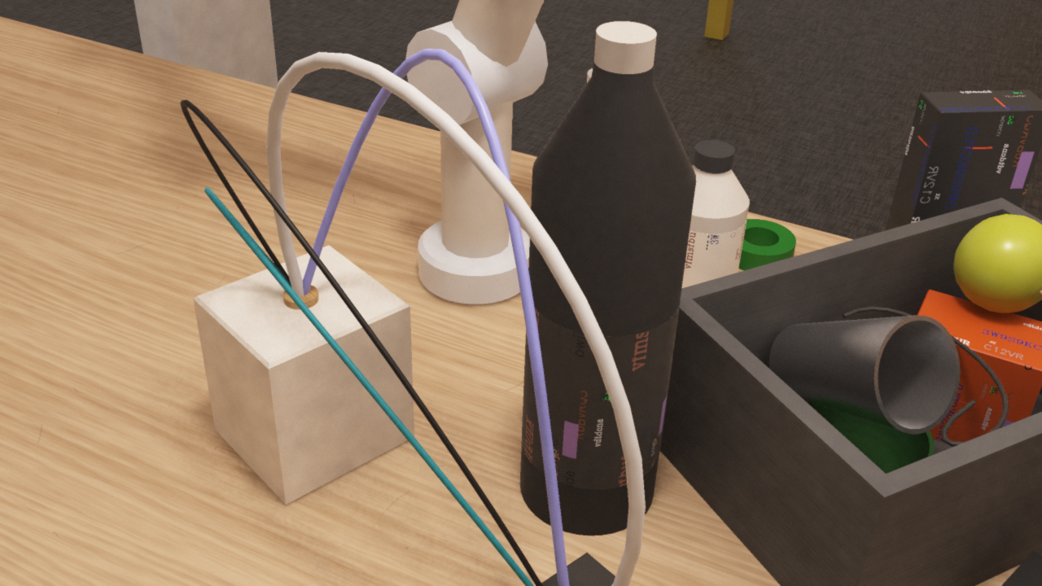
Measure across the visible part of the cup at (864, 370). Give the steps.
Physical span ≈ 6.1 cm
Edges: (864, 319), (864, 419)
Apparent span = 419 − 319 = 100 px
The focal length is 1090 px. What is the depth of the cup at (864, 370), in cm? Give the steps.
Distance from the camera = focal length × physical span ÷ apparent span = 1090 × 6.1 ÷ 100 = 66.5 cm
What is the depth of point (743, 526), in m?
0.676
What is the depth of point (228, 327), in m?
0.662
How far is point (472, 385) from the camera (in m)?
0.802
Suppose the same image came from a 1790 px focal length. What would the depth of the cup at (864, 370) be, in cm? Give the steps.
Distance from the camera = focal length × physical span ÷ apparent span = 1790 × 6.1 ÷ 100 = 109.2 cm
